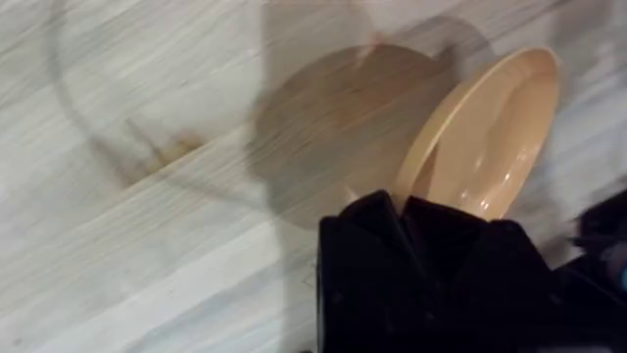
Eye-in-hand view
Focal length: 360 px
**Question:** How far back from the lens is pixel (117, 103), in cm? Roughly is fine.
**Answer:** about 27 centimetres

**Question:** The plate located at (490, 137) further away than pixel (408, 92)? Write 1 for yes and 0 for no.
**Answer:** 0

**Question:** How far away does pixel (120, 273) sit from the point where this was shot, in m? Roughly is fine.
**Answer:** about 0.32 metres

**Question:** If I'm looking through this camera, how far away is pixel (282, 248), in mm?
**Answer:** about 351 millimetres

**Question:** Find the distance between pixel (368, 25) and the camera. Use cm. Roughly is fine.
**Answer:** about 28 centimetres

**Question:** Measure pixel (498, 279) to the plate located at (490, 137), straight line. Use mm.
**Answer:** about 130 millimetres

